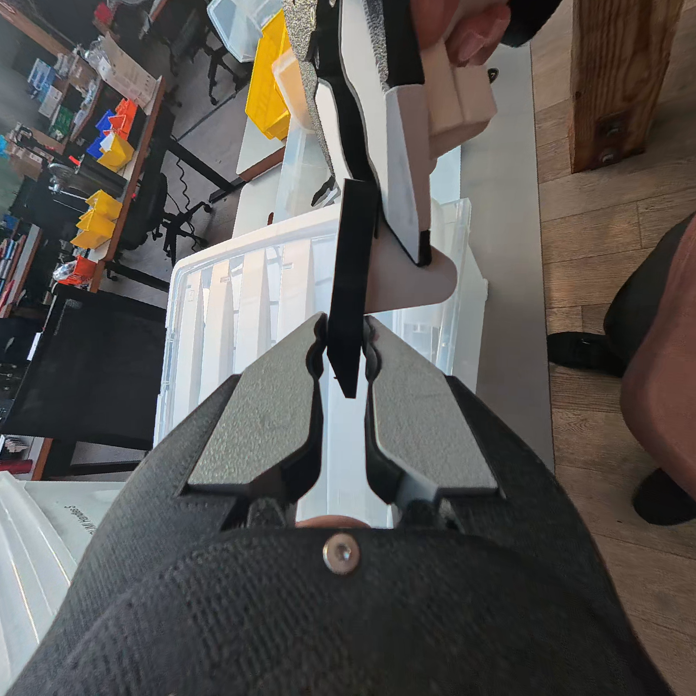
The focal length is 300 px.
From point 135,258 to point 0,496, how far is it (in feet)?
12.573

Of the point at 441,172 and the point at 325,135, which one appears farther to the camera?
the point at 441,172

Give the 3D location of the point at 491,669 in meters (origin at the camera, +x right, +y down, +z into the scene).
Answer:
(0.019, 0.042, 0.039)

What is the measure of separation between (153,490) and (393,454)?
52 mm

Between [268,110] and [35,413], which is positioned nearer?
[268,110]

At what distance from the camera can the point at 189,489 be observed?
6.3 cm

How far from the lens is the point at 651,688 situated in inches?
1.61

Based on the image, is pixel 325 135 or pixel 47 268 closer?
pixel 325 135

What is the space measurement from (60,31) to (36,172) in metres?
2.634

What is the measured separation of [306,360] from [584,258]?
1.214 meters

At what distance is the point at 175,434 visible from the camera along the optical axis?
75 mm

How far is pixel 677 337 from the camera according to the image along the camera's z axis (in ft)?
0.710

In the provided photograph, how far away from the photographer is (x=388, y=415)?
0.081m

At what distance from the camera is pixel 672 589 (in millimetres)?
727

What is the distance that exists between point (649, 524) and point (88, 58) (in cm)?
304.5

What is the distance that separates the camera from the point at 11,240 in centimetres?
406.2

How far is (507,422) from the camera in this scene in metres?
0.371

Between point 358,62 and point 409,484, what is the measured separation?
0.147 m

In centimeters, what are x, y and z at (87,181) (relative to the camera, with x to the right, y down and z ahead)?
(-138.9, -88.7, 157.4)

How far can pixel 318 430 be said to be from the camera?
79 millimetres

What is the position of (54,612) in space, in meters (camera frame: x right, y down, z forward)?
(-0.223, 0.201, 0.226)

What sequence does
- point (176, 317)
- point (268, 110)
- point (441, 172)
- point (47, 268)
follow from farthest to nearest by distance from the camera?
point (47, 268)
point (268, 110)
point (176, 317)
point (441, 172)

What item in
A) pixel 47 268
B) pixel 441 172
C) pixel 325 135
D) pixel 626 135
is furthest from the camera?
pixel 47 268
